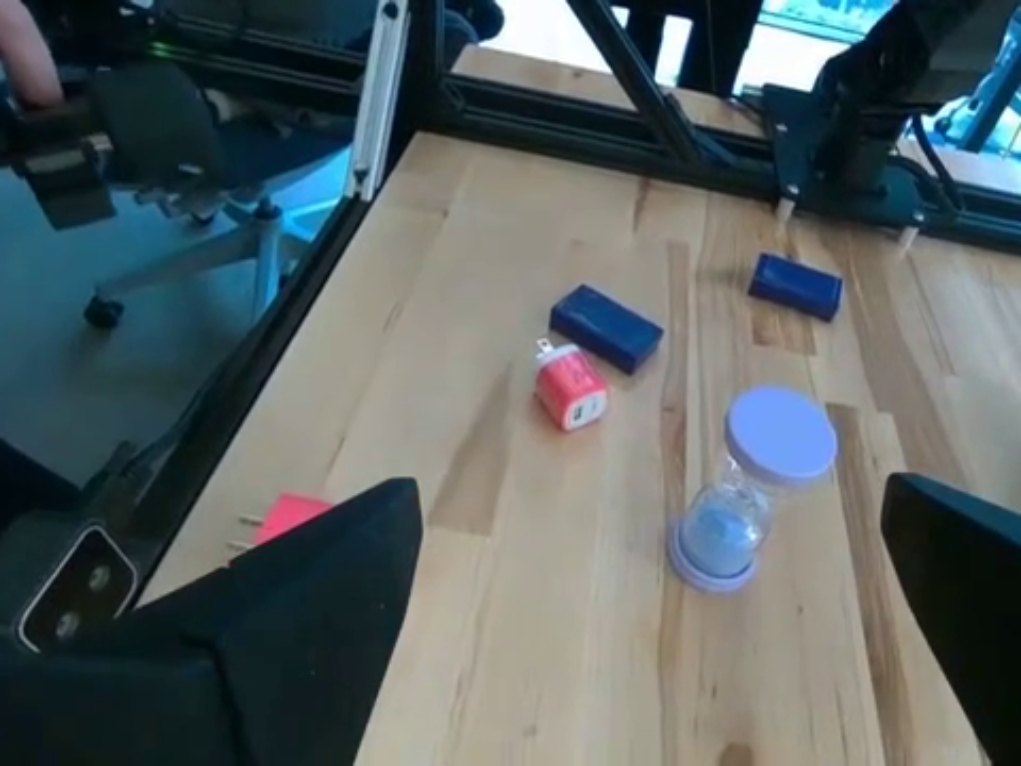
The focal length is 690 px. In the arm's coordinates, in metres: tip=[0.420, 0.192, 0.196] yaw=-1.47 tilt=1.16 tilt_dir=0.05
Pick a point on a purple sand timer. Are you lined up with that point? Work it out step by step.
Purple sand timer: at (779, 428)
Where the gripper would land if lowered vertically: below the image
Error right in the image: about 0.071 m
Error up in the image: about 0.115 m
Image right, in the arm's axes = (cos(yaw), sin(yaw)) = (cos(-1.47), sin(-1.47)) = (0.101, -0.995)
Image up, in the arm's axes = (-sin(yaw), cos(yaw)) = (0.995, 0.101)
Move = error right * image right + error up * image up = 0.071 * (0.101, -0.995) + 0.115 * (0.995, 0.101) = (0.122, -0.059) m
New position = tip + move = (0.420, 0.192) + (0.122, -0.059) = (0.542, 0.133) m
Distance to move = sqrt(0.122^2 + (-0.059)^2) = 0.136 m
Lined up (within 0.02 m)? 0.136 >= 0.02, so no
